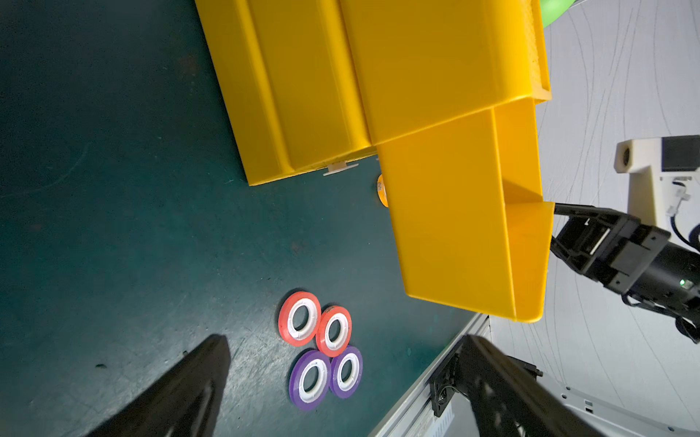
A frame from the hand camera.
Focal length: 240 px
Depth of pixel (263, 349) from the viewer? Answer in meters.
About 0.235 m.
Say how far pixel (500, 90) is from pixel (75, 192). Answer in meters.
About 0.240 m.
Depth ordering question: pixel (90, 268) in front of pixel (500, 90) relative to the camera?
No.
